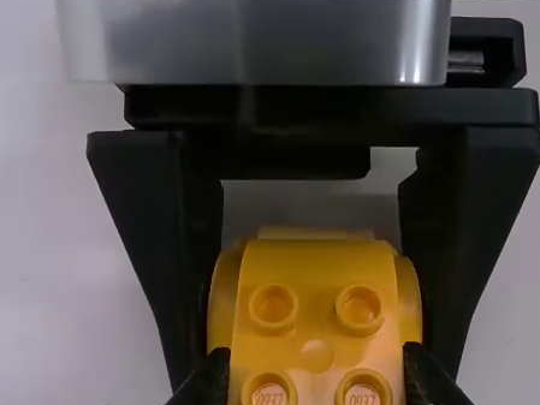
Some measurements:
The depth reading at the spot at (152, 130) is 0.11 metres.
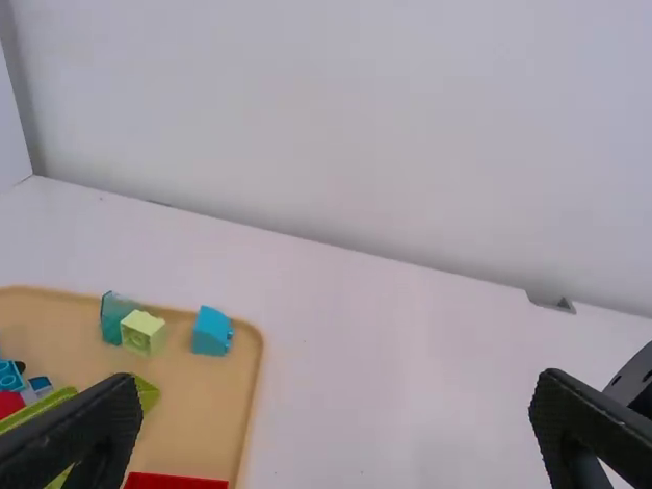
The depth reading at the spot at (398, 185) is 0.54 metres.
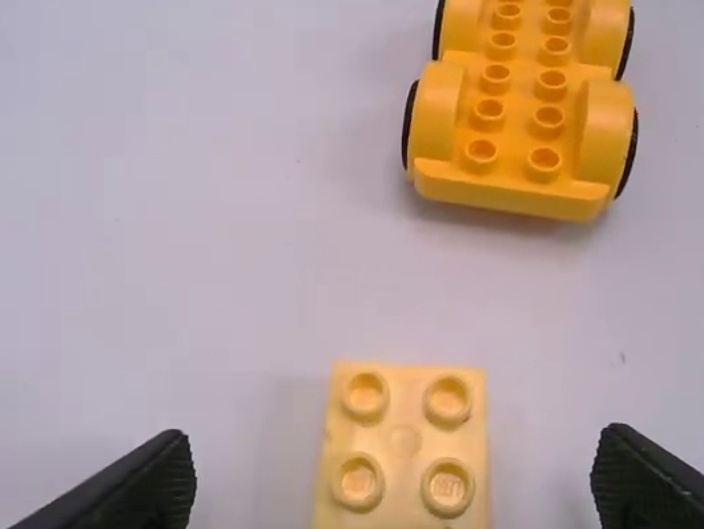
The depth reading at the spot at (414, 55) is 0.19 metres.
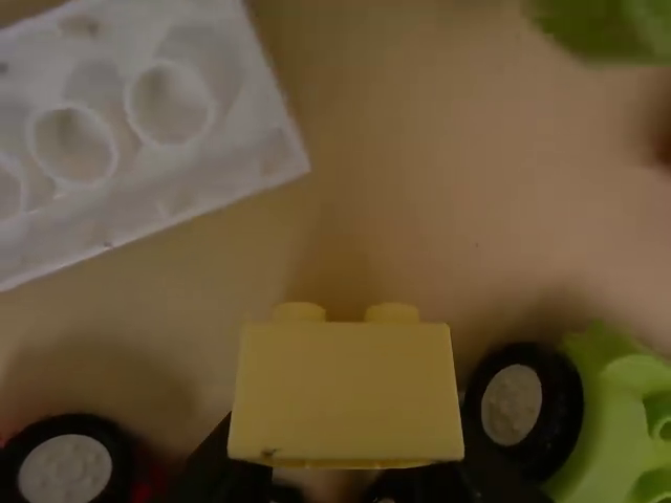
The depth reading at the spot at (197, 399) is 0.11 metres.
